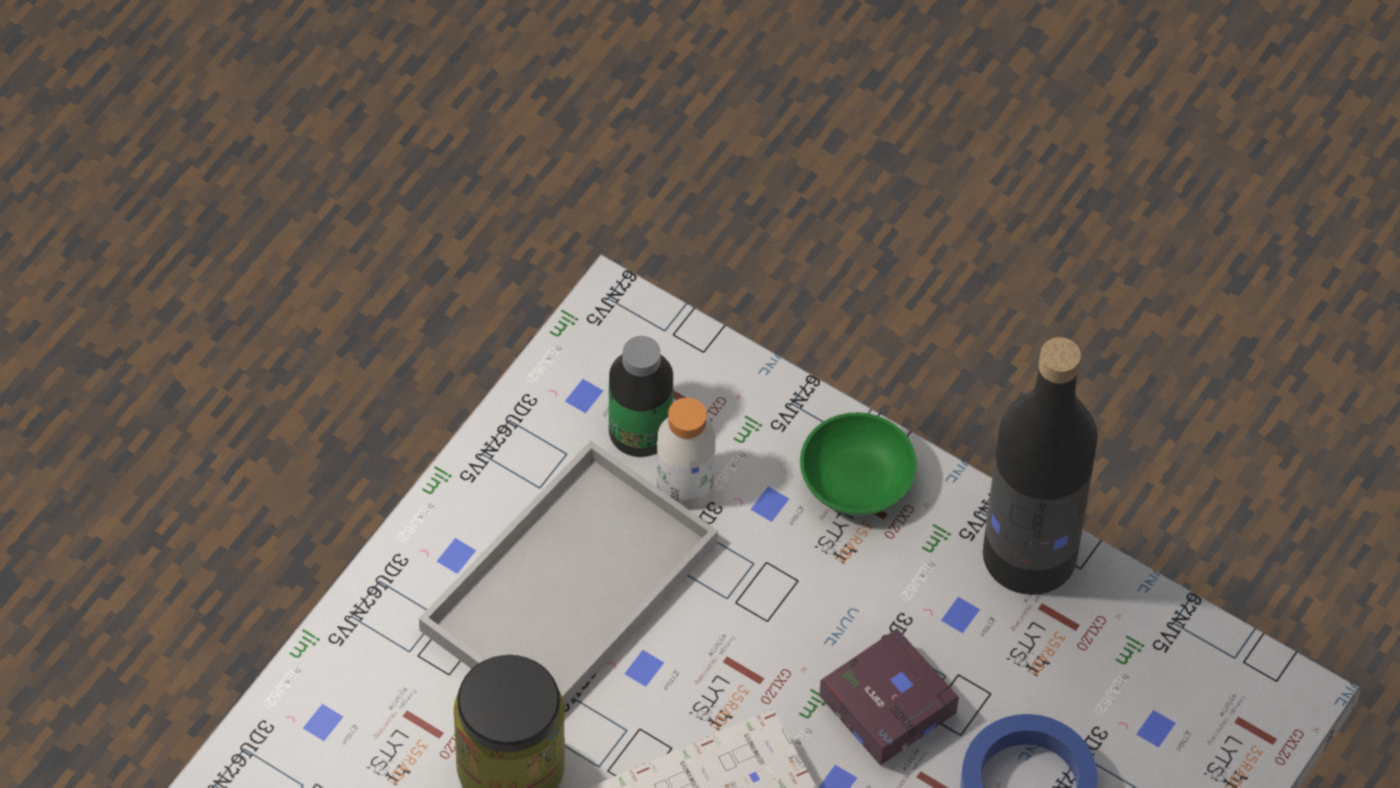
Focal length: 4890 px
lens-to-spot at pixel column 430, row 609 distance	3.85 meters
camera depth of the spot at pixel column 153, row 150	5.06 meters
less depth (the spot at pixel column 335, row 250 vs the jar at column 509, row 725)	the jar at column 509, row 725
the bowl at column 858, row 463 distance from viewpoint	3.95 meters
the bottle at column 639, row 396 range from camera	3.88 meters
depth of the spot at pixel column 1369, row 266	5.01 meters
